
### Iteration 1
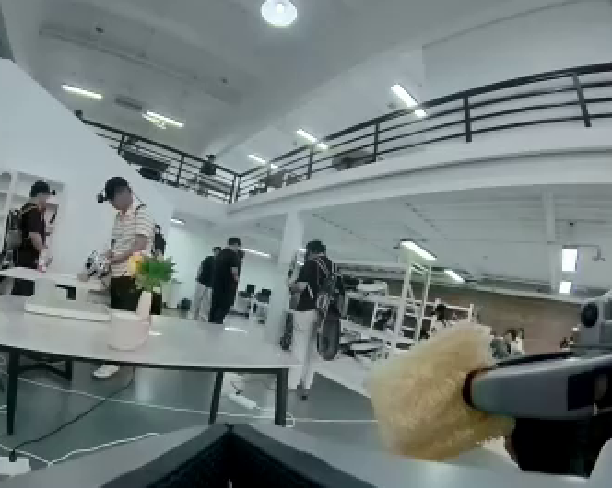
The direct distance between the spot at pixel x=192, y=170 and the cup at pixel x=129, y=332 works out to 5.6 m.

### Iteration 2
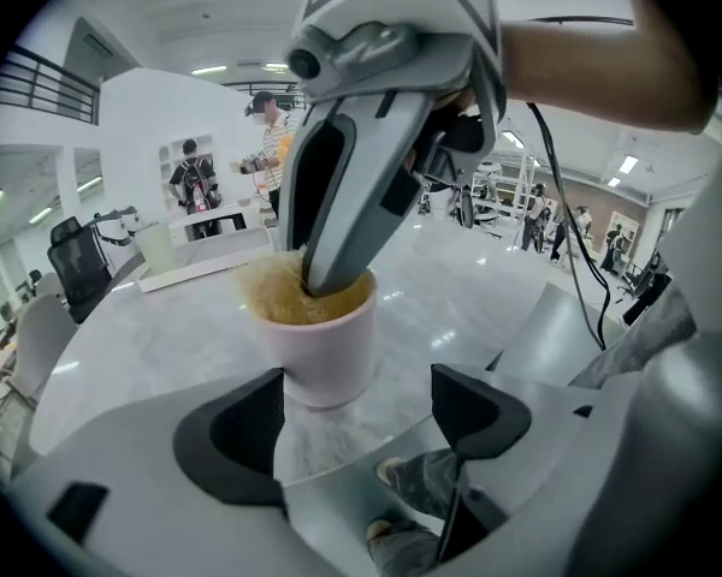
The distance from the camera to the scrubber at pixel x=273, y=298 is 0.1 m.
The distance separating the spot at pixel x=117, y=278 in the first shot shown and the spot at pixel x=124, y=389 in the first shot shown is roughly 0.9 m.

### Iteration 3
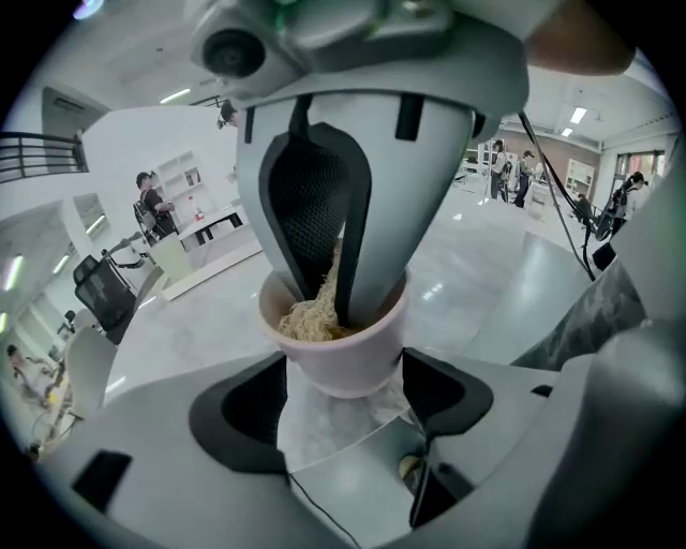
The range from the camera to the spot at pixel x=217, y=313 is 0.2 m.
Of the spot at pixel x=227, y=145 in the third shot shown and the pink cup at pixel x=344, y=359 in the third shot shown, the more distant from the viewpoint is the spot at pixel x=227, y=145 in the third shot shown.
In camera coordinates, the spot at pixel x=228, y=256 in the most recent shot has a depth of 0.3 m.
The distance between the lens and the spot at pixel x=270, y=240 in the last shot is 0.1 m.
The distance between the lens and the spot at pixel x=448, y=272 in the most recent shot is 0.2 m.
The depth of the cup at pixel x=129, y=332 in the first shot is 0.6 m.
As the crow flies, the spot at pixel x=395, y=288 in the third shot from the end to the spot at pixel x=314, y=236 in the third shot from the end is 1.8 m.
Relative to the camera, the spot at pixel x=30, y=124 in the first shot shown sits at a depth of 2.5 m.
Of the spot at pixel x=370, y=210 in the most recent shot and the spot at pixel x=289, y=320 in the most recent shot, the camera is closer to the spot at pixel x=370, y=210 in the most recent shot.
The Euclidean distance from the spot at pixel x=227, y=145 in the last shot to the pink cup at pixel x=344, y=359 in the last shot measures 3.7 m.
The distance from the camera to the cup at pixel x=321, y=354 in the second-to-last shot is 0.1 m.
